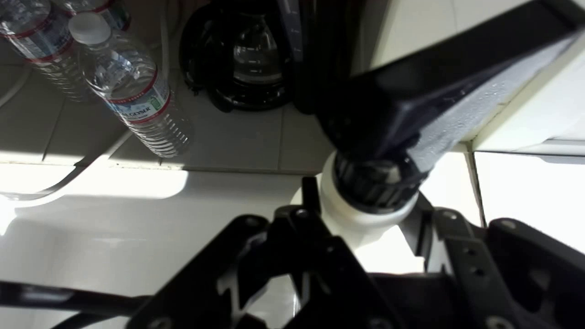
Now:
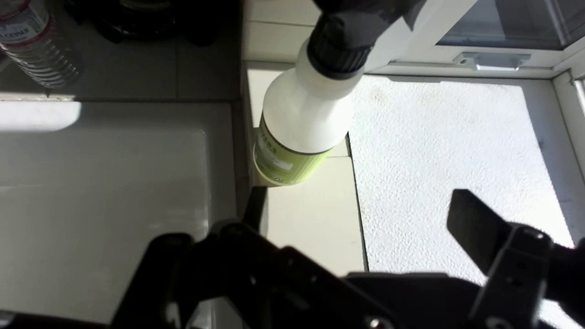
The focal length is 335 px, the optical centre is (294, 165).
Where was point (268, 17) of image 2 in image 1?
hidden
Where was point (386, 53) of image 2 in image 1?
[543, 130]
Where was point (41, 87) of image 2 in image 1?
[156, 156]
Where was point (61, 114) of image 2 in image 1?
[169, 182]
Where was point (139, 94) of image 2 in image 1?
[242, 165]
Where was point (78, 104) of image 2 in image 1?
[186, 173]
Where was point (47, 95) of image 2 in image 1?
[160, 163]
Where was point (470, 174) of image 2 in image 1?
out of view
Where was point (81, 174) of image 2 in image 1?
[180, 234]
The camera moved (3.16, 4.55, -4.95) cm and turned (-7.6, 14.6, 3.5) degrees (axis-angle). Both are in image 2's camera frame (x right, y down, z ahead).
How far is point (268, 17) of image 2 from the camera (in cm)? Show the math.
In image 1: hidden, so can't triangulate
Depth: about 33.1 cm
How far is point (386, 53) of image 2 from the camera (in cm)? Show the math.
In image 1: (543, 130)
Lens distortion: small
With the camera's turn undone = (543, 130) rotated by (7.6, -14.6, -3.5) degrees = (430, 81)
Parallax in x = 430 - 386 = 44 px
Pixels from centre = 430 - 294 = 136 px
Depth = (focal length * move right - pixels from centre * move ahead) / parallax = (335 * 3.16 - 136 * (-4.95)) / 44 = (1058.6 - (-673.2)) / 44 = 1731.8 / 44 = 39.4 cm
